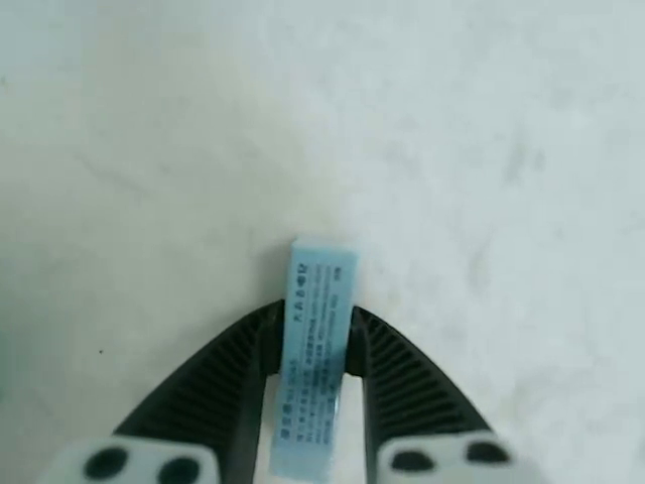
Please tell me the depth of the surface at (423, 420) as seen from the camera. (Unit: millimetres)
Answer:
86 mm
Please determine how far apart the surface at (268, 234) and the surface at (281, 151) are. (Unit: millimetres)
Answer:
26 mm
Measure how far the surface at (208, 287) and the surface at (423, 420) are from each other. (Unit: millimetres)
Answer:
84 mm
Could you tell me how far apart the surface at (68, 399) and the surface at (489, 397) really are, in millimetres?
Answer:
142 mm
